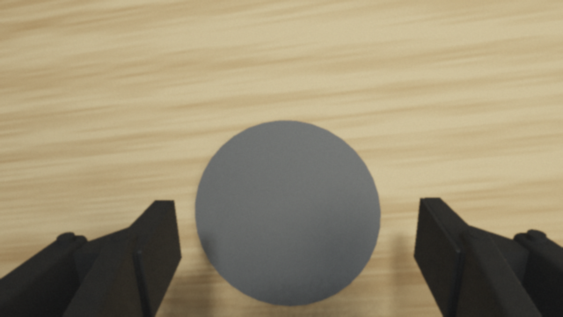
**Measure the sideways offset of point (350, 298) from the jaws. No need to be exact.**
3 centimetres to the right.

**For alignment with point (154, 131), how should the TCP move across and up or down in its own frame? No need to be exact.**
7 centimetres to the left and 1 centimetre up.

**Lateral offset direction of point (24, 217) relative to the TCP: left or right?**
Left.

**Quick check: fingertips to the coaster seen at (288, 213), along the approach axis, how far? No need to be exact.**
About 5 centimetres.

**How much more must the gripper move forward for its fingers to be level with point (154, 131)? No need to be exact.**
About 7 centimetres.

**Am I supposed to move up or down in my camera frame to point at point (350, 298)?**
Down.

